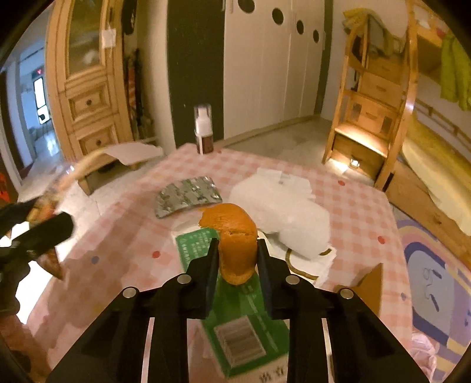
Prompt: Quick one: depth of the silvery patterned wrapper?
Options: 236 millimetres | 1105 millimetres | 511 millimetres | 109 millimetres
Response: 236 millimetres

Prompt: What would a ruler say the silvery patterned wrapper is, lengthwise?
Options: 34 millimetres | 22 millimetres | 55 millimetres | 87 millimetres
Response: 87 millimetres

